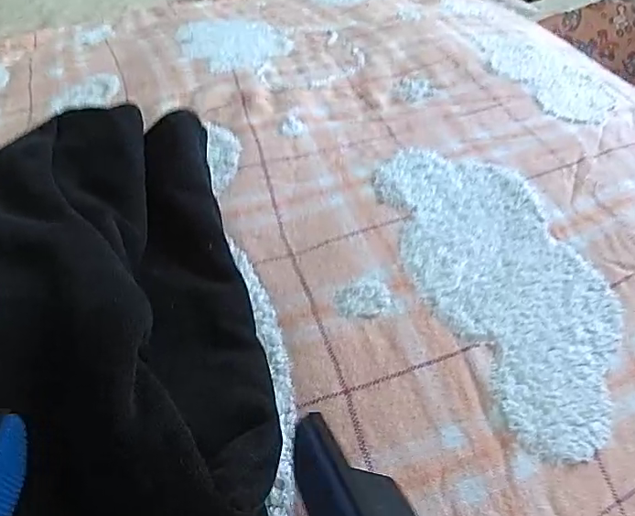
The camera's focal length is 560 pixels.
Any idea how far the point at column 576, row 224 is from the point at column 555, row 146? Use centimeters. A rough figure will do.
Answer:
around 7 centimeters
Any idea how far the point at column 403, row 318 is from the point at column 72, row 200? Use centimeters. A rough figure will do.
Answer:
around 14 centimeters
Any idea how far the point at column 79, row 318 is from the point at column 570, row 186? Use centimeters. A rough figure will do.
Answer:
around 25 centimeters
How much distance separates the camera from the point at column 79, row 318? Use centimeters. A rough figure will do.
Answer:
around 14 centimeters
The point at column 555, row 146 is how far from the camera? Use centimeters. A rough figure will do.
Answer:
around 30 centimeters
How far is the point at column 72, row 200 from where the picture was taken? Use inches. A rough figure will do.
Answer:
around 8 inches
